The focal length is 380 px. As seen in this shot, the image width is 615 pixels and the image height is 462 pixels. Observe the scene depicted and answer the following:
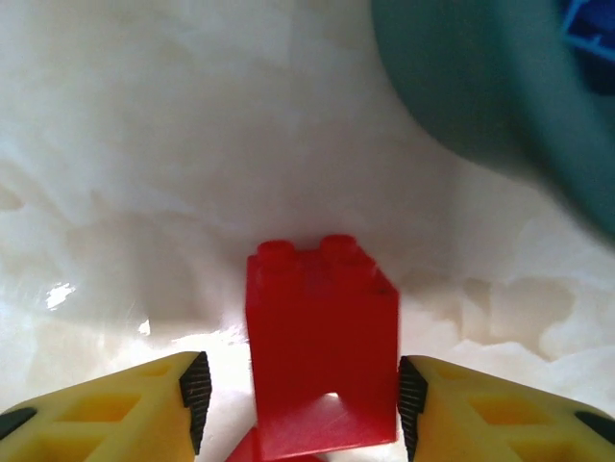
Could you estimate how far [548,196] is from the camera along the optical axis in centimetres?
10.8

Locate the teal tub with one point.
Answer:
[461,87]

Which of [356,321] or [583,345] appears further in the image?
[583,345]

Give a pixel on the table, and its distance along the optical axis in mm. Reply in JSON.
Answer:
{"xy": [144, 144], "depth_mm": 92}

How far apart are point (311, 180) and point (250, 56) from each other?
33 millimetres

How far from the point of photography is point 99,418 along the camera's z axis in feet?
0.23

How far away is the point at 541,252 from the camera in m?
0.11

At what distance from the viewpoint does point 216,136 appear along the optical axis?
93 mm

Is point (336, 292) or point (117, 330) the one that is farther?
point (117, 330)

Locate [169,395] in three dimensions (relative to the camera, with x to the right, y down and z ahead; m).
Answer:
(-0.024, 0.030, 0.070)

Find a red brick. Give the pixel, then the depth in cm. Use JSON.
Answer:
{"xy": [322, 327], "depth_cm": 7.6}

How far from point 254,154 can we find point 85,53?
0.04 meters

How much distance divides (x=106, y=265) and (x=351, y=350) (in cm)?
6.7

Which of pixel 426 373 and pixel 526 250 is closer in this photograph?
pixel 426 373

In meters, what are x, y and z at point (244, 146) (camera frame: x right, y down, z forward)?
(-0.014, -0.022, 0.095)

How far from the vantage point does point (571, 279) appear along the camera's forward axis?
0.383 ft

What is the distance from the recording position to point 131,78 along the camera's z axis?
0.09 m

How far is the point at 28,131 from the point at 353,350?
3.54 inches

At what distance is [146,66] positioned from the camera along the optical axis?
0.09 m

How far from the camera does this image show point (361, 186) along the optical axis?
101 millimetres
